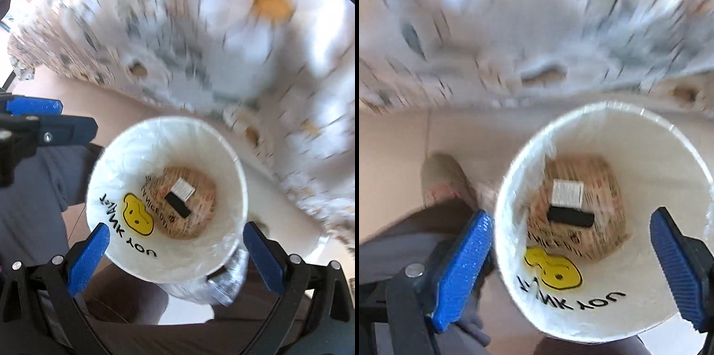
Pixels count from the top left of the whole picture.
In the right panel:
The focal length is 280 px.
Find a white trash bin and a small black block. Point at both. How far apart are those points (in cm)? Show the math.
White trash bin: at (661, 186), depth ≈ 37.3 cm
Small black block: at (570, 217), depth ≈ 51.5 cm
Offset across the image ≈ 15.1 cm
Depth offset = 51.5 - 37.3 = 14.2 cm
Straight-line distance = √(offset across the image² + depth offset²) = √(15.1² + 14.2²) = 20.7 cm
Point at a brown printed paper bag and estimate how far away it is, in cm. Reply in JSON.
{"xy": [593, 205], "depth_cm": 53.0}
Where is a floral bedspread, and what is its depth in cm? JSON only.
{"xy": [524, 0], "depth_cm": 9.8}
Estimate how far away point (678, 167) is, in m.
0.316
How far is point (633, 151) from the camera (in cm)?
37.5
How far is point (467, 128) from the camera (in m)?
0.535
